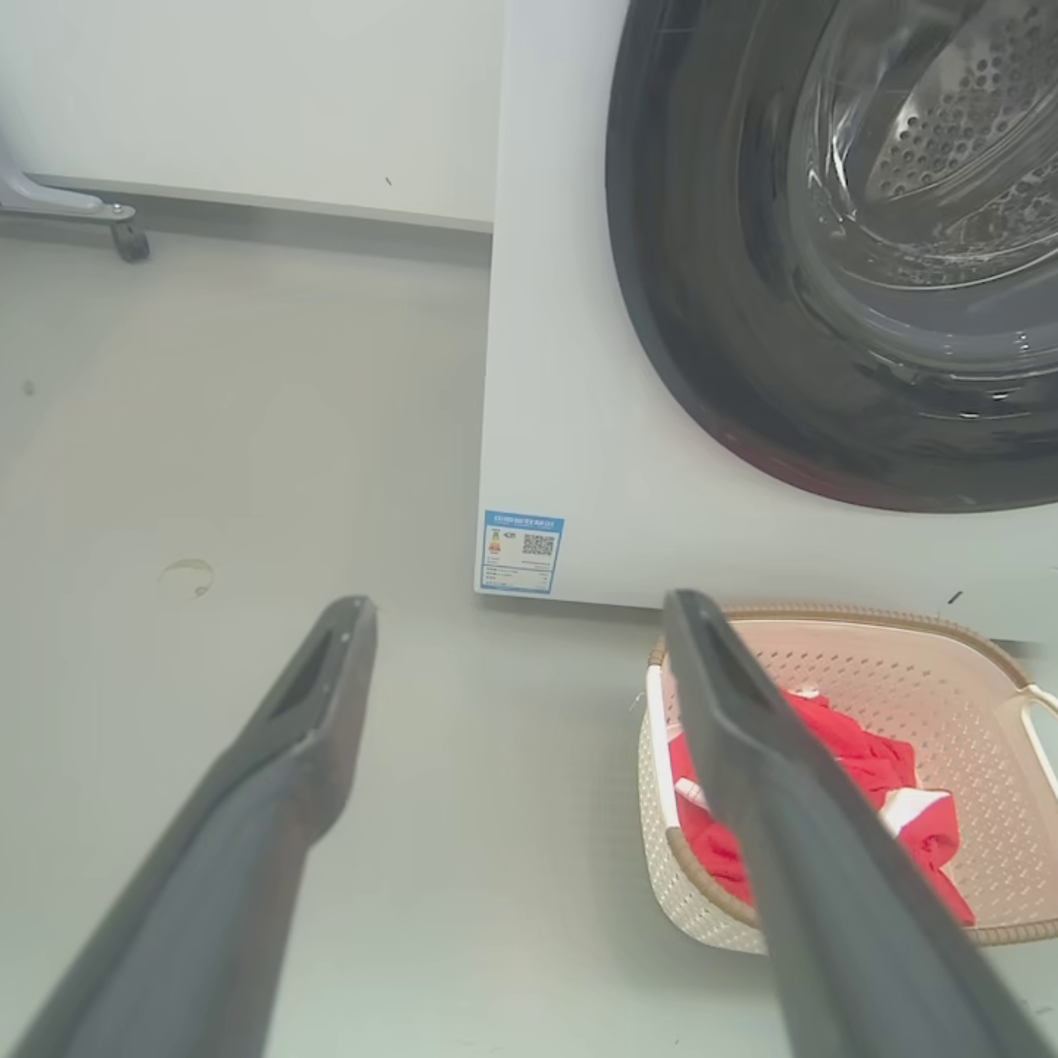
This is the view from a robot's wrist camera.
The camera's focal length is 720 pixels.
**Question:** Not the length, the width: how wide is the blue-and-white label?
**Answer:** Around 6.6 cm, I'd say.

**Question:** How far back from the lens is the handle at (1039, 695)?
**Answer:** 51.3 cm, roughly.

